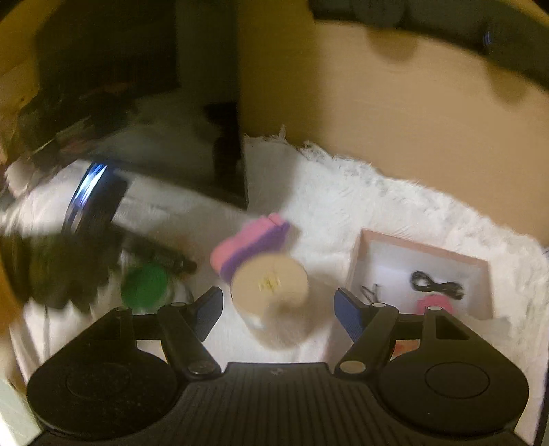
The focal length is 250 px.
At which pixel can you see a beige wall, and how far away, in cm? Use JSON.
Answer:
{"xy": [395, 120], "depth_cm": 28.5}

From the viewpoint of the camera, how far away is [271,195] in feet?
1.247

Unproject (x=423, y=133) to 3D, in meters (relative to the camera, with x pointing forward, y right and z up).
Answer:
(0.274, 0.192, 0.126)

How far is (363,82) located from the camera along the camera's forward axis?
0.271 metres

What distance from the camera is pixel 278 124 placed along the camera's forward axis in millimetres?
377

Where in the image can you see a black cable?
(437, 285)

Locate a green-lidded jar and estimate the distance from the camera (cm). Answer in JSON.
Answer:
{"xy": [146, 285], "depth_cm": 26.2}

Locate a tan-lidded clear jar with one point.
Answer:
(271, 292)

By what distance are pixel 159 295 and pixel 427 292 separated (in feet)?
1.135

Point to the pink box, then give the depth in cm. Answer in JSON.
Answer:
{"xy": [427, 268], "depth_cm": 30.6}

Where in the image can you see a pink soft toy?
[434,304]

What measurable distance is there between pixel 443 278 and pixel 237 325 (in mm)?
294

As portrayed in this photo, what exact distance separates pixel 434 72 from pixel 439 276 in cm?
27.0

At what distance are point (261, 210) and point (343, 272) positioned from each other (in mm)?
153

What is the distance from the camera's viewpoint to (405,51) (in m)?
0.214

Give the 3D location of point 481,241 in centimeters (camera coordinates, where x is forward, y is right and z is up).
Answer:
(30.3, 32.0, -1.6)

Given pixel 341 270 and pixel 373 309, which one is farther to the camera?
pixel 341 270

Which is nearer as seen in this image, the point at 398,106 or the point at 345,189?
the point at 398,106

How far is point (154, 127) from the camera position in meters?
0.295

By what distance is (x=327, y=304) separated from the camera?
0.316 meters

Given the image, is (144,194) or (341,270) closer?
(341,270)

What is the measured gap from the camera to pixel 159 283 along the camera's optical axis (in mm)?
264

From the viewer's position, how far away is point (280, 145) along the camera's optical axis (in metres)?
0.367
